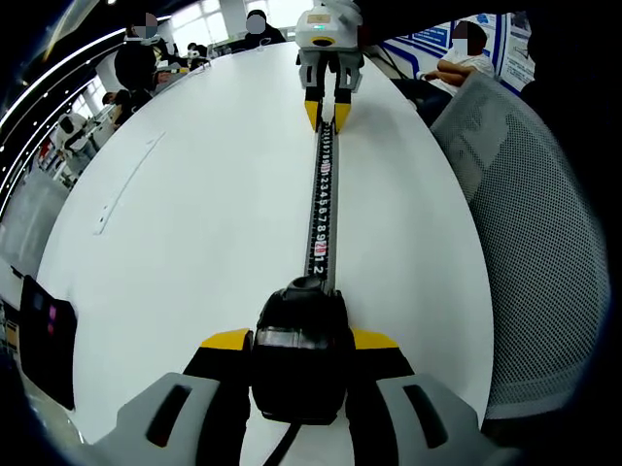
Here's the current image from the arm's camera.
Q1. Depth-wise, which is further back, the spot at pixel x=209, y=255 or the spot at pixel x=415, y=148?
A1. That would be the spot at pixel x=415, y=148.

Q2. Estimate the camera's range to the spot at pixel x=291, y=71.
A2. I'd estimate 49.1 cm.

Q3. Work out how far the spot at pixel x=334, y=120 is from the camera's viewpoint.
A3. Roughly 26.7 cm from the viewpoint.

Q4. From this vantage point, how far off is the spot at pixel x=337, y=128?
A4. Close to 26.8 cm.

